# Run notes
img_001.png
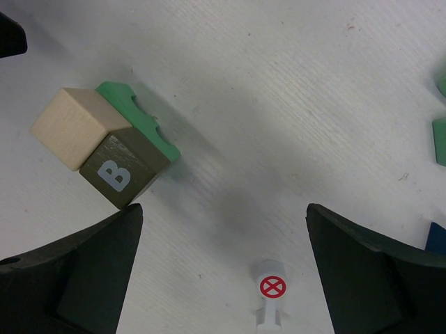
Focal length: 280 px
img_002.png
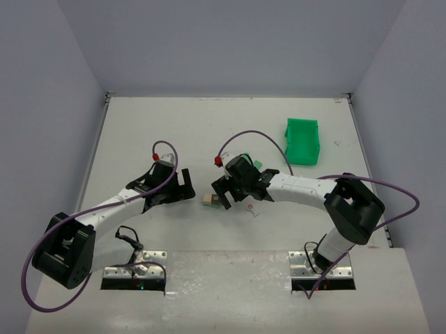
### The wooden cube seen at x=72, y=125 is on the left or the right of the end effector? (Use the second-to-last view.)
left

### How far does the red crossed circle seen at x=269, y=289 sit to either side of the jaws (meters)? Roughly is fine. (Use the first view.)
right: 0.03 metres

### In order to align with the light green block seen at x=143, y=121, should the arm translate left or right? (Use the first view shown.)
left

